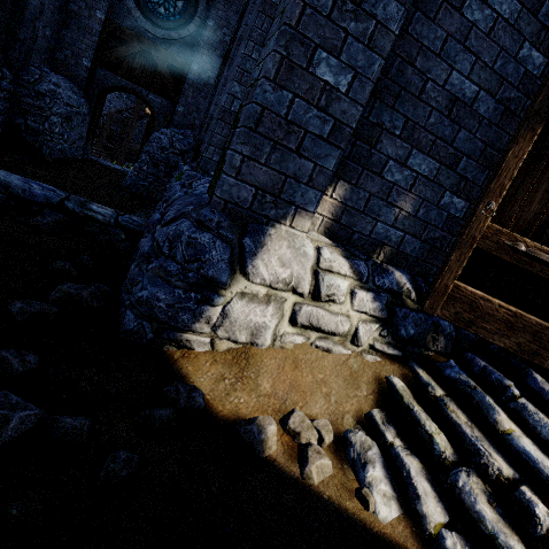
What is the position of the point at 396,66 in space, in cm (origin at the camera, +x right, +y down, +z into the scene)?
(107, -180, 314)

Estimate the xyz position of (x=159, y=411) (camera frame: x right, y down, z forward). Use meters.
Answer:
(-0.66, 0.80, 2.16)

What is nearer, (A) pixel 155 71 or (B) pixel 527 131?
(B) pixel 527 131

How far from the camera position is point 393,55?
10.2 ft

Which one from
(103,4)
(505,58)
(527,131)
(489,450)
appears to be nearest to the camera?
(489,450)

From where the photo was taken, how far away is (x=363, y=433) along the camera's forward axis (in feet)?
8.85

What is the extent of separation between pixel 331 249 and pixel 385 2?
1.94 m

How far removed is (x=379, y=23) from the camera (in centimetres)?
273

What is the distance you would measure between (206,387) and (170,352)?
16.0 inches

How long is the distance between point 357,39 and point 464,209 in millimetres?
2051

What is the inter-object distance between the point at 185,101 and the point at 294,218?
1215 centimetres

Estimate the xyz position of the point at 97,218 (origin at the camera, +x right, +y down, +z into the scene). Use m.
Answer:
(-2.28, -0.71, 4.88)

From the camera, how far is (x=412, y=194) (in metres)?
3.59

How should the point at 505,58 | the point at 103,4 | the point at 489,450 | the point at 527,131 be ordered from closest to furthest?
the point at 489,450 < the point at 527,131 < the point at 505,58 < the point at 103,4

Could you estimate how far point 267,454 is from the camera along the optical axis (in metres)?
2.27

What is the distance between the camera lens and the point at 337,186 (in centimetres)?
338

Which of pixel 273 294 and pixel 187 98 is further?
pixel 187 98

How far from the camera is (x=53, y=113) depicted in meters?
10.1

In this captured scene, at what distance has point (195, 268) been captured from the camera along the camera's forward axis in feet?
9.02

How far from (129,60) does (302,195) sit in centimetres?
1278

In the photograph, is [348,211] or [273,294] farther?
[348,211]

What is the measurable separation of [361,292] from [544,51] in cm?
293

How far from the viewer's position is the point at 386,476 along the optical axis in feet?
8.06
